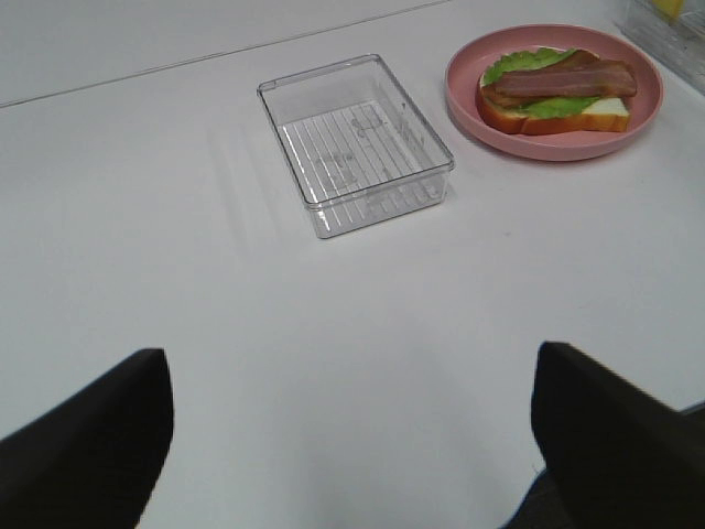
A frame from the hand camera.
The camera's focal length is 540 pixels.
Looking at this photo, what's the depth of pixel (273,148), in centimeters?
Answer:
It's about 55.8 centimeters away.
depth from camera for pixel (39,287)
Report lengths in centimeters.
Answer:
Around 46.1 centimeters.
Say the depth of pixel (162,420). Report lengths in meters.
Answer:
It's about 0.114 meters away.
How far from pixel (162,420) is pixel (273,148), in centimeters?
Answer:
That's roughly 46.5 centimeters.
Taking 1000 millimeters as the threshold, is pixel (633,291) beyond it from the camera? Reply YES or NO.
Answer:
NO
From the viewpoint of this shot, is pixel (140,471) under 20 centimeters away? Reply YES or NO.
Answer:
YES
